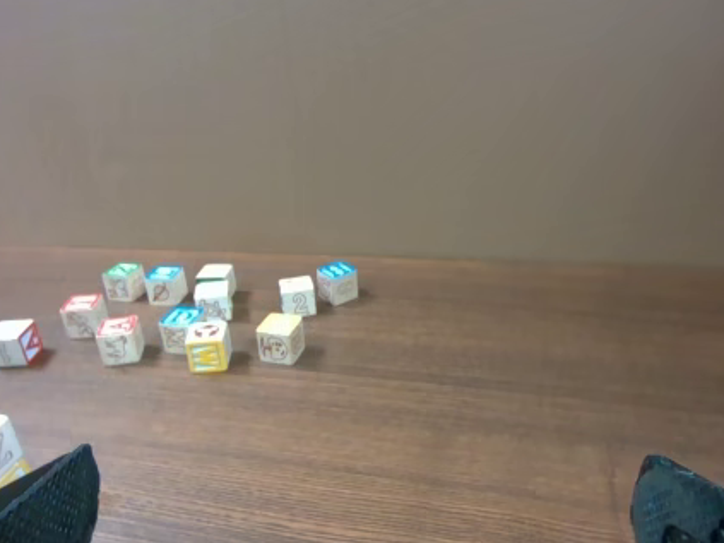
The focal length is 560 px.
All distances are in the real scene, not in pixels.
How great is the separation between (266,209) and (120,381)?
10.95 inches

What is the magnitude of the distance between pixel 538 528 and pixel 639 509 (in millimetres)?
234

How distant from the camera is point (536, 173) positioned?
57.6cm

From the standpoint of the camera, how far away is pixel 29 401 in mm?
428

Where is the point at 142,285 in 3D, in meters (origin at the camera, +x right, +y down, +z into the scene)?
(-0.230, 0.015, 0.583)

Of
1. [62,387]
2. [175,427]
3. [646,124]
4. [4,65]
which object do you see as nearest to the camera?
[175,427]

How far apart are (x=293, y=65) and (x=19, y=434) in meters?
0.415

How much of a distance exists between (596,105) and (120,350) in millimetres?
491

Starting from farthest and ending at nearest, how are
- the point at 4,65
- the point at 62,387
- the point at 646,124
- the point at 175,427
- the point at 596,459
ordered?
the point at 4,65, the point at 646,124, the point at 62,387, the point at 175,427, the point at 596,459

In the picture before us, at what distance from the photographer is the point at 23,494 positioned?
0.076 m

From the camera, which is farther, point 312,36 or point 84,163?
point 84,163

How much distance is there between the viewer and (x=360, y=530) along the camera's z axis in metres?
0.304

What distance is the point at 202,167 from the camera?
64.9cm

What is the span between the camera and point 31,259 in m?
0.703

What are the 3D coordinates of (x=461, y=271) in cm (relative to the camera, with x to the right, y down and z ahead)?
(10.7, 0.0, 60.0)

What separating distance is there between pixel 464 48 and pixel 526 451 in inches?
14.95

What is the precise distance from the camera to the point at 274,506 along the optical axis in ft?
1.056

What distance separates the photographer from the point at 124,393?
0.430 metres

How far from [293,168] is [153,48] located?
0.195m

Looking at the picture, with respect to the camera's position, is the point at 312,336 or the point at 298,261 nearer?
the point at 312,336

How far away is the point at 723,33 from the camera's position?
489mm

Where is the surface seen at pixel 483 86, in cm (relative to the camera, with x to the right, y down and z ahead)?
(12.0, -18.3, 54.9)

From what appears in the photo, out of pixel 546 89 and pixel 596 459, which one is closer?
pixel 596 459
